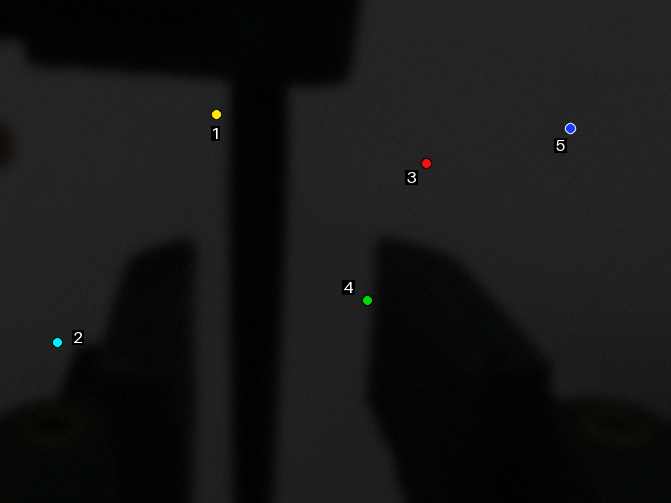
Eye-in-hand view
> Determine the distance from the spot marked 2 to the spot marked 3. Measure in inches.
approx. 6.6 inches
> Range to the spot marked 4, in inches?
approx. 10.6 inches
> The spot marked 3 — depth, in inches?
approx. 12.9 inches
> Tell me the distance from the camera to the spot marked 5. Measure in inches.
approx. 13.4 inches
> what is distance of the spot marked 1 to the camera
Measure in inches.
approx. 14.7 inches
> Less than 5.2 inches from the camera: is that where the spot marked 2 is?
no
